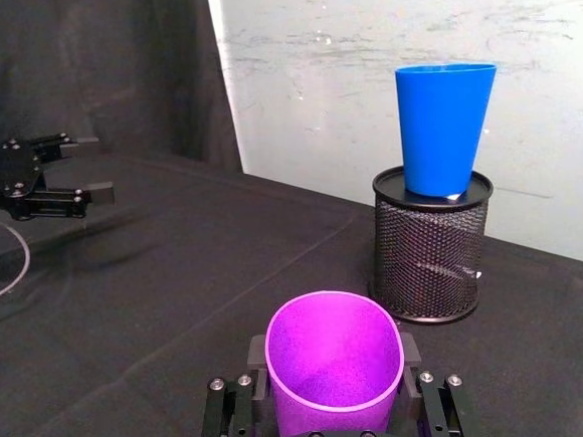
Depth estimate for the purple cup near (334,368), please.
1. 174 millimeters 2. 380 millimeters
1
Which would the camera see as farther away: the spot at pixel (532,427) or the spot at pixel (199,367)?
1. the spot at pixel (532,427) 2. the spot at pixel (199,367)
2
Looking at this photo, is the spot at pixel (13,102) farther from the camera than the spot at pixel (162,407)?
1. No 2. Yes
2
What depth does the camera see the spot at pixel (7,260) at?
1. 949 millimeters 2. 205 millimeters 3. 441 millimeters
3
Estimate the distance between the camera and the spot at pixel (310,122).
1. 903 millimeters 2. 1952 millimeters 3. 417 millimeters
1
